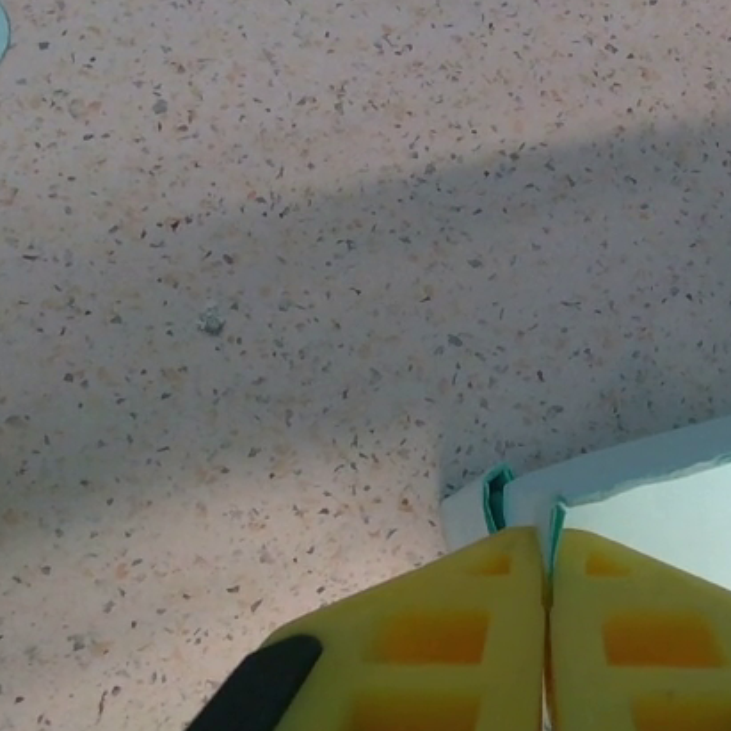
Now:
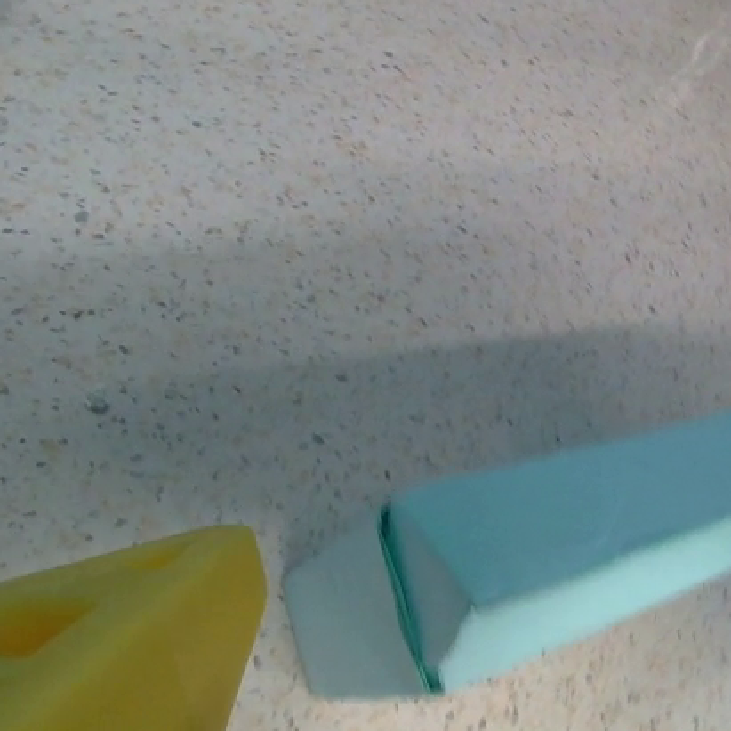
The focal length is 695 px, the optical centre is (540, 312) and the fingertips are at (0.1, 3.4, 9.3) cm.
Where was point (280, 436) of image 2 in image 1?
[411, 342]
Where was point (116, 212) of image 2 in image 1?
[196, 95]
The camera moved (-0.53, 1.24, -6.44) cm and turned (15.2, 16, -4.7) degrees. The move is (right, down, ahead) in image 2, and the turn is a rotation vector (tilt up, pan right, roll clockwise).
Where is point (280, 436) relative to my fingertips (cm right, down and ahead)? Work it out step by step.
Match in image 1: (411, 342)
Lens distortion: small
Corrected for the turn = (411, 342) rotated by (-15.2, -16, 4.7) degrees = (169, 526)
Parallax in x = 169 - 280 = -111 px
Pixels from centre = 169 - 540 = -371 px
Depth = (focal length * move right - pixels from centre * move ahead) / parallax = (695 * (-0.53) - (-371) * (-6.44)) / (-111) = (-368.35 - 2389.24) / (-111) = -2757.59 / (-111) = 24.8 cm
Right of the camera = (x - centre x) * depth / focal length = (280 - 540) * 24.8 / 695 = -9.3 cm
Down from the camera = (y - centre y) * depth / focal length = (436 - 312) * 24.8 / 695 = 4.4 cm
From the fingertips = (right, down, depth) - fingertips = (-9.3, 4.4, 24.8) - (0.1, 3.4, 9.3) = (-9.4, 1.0, 15.5) cm
If I closed now, would that point be between the fingertips? no
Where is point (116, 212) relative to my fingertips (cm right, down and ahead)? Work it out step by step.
Match in image 1: (196, 95)
Lens distortion: small
Corrected for the turn = (196, 95) rotated by (-15.2, -16, 4.7) degrees = (-46, 225)
Parallax in x = -46 - 116 = -162 px
Pixels from centre = -46 - 540 = -586 px
Depth = (focal length * move right - pixels from centre * move ahead) / parallax = (695 * (-0.53) - (-586) * (-6.44)) / (-162) = (-368.35 - 3773.84) / (-162) = -4142.19 / (-162) = 25.6 cm
Right of the camera ~ -15.8 cm
Down from the camera ~ -3.7 cm
From the fingertips = (right, down, depth) - fingertips = (-15.8, -3.7, 25.6) - (0.1, 3.4, 9.3) = (-15.9, -7.1, 16.3) cm
If I closed now, would that point be between the fingertips? no
